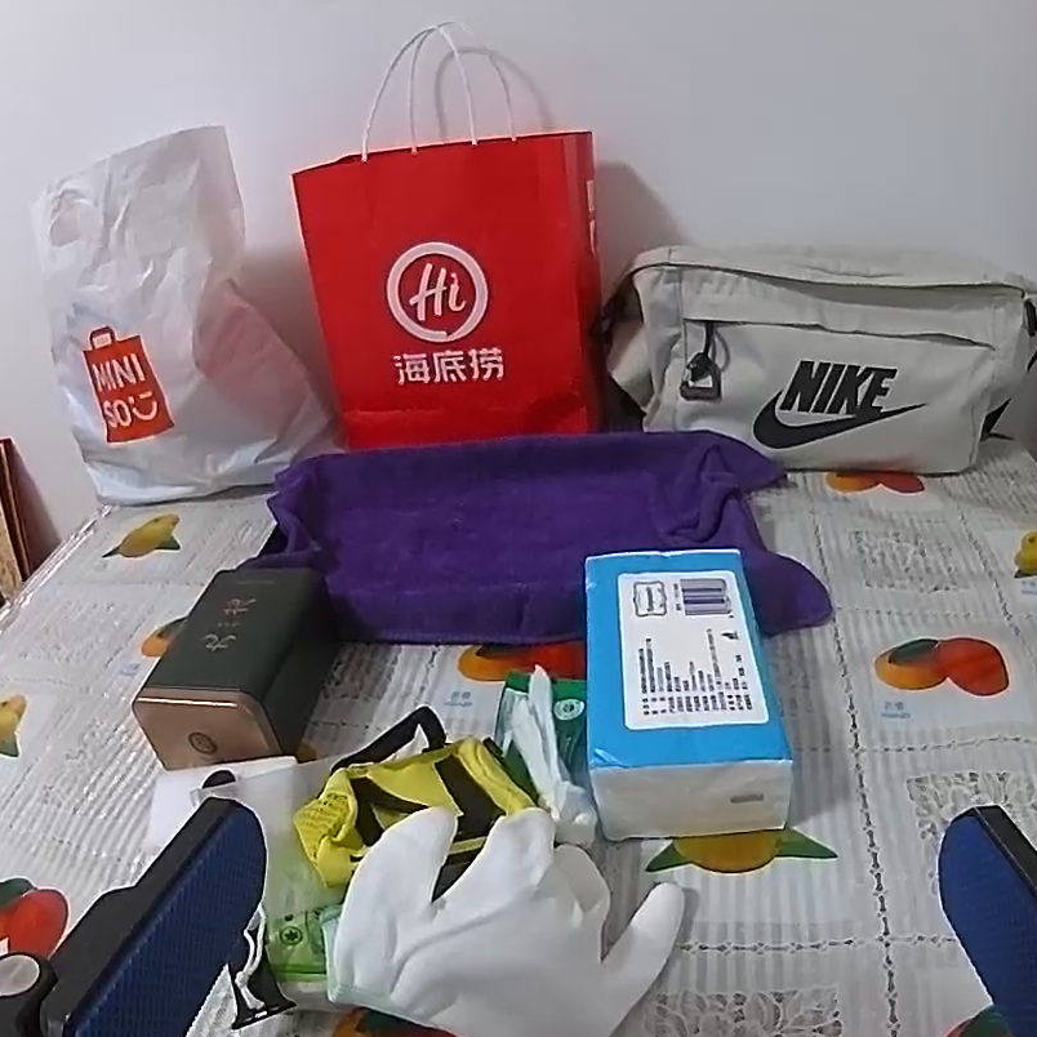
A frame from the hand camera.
Query: In terms of the image's left and right, which way does the purple towel @ (468,543) go to reach the blue tissue pack?
Result: right
Query: Answer up or down. In the frame, which way is the white cloth glove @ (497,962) from the blue tissue pack?
Result: down
Query: Moving the blue tissue pack horizontally to reach the white cloth glove: right or left?
Result: left
Query: On the screen, which way vertically is the white cloth glove from the purple towel @ (468,543)? Up or down?
Result: down
Query: hey, quick one: if someone slid the blue tissue pack over to the purple towel @ (468,543), would it be getting closer to the camera or farther from it?
Result: farther
